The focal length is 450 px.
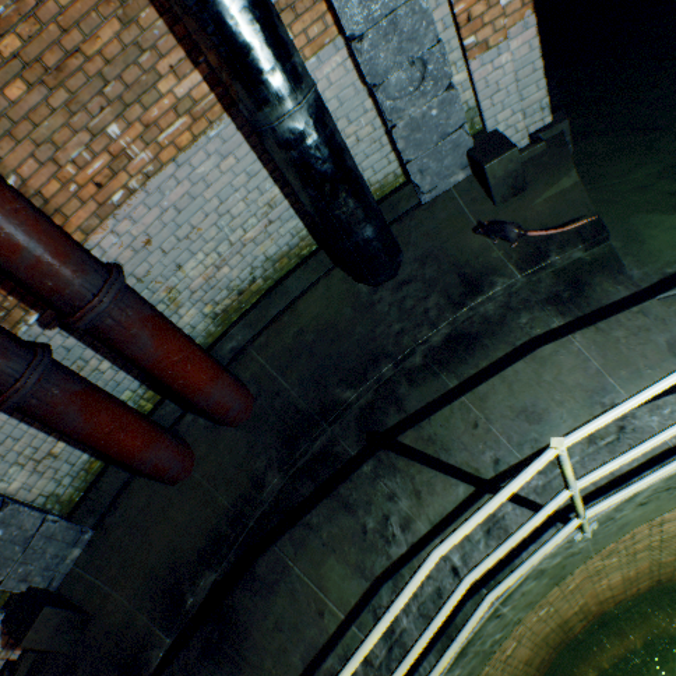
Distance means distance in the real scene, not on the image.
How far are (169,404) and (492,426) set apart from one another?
318 centimetres

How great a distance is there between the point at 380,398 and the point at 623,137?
145 inches

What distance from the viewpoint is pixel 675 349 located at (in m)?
3.14

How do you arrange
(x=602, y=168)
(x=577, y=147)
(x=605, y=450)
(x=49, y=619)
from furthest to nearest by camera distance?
(x=577, y=147) → (x=602, y=168) → (x=49, y=619) → (x=605, y=450)

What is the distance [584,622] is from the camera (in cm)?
605

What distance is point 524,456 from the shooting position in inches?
125

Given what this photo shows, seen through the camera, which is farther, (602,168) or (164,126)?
(602,168)

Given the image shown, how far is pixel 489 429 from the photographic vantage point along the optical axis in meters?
3.42

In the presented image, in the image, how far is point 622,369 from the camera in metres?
3.23

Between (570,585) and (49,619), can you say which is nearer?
(49,619)

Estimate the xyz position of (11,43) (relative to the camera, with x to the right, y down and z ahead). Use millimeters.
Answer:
(-2198, -1964, 3145)

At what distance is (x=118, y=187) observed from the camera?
12.5ft

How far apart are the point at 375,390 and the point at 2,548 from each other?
3.52 m

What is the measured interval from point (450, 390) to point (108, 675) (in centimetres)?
377

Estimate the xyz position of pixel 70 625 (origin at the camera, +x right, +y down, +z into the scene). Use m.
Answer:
(-2.35, 2.53, 3.71)

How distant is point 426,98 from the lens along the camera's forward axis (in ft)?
13.8

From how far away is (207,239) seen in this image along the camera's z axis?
4.35m

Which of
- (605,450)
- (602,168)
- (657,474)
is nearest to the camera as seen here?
(657,474)

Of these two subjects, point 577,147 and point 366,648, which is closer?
point 366,648

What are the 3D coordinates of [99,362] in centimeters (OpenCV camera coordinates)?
(-224, 24, 416)

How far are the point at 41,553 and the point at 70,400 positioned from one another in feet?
5.27

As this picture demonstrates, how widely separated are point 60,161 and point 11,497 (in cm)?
289

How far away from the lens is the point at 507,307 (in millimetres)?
4060
